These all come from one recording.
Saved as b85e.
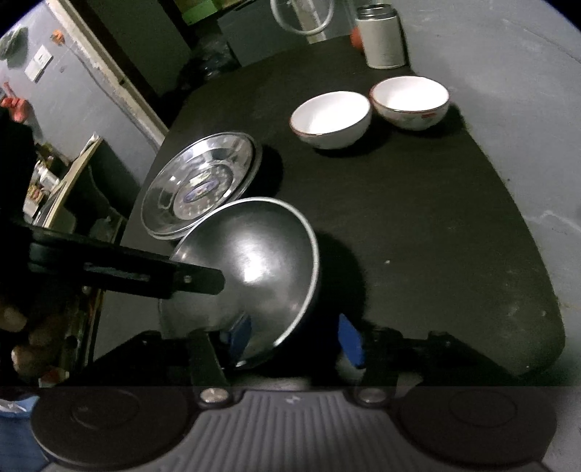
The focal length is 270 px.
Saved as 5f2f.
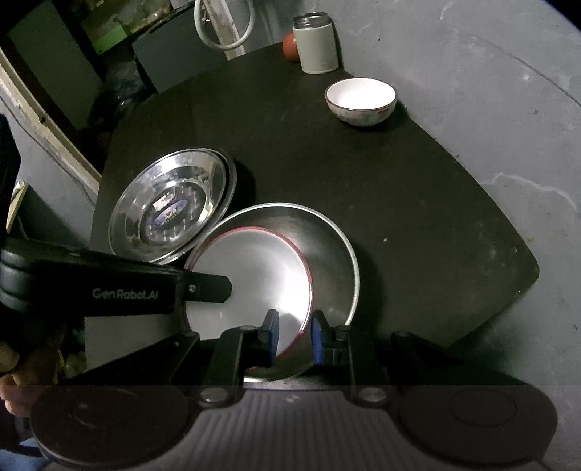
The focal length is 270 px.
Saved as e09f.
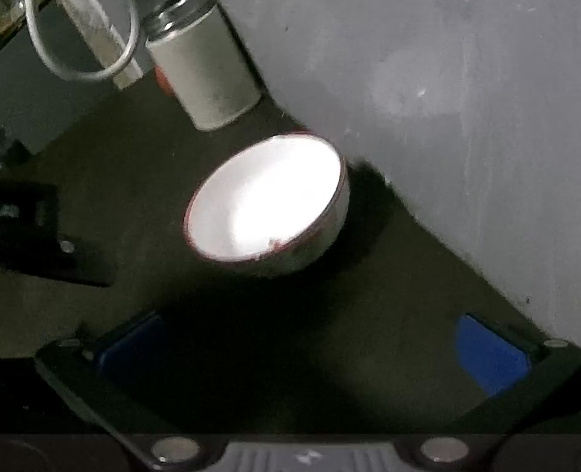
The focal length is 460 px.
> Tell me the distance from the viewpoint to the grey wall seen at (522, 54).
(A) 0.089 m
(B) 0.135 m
(A)
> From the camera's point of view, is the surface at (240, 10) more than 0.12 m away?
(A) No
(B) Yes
(B)
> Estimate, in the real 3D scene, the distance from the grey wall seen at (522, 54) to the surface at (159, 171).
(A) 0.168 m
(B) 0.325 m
(B)
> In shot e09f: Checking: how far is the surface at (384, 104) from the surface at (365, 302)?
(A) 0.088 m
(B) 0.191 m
(A)
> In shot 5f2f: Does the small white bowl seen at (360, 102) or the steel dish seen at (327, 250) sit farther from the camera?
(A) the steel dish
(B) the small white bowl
(B)
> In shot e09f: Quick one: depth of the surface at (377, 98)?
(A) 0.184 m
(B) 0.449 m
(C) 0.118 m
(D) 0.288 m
(A)
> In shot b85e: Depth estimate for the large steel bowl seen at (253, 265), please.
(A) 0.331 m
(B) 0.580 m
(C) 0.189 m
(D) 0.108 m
(C)
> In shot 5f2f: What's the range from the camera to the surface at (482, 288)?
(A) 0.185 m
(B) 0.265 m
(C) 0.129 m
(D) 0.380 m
(A)
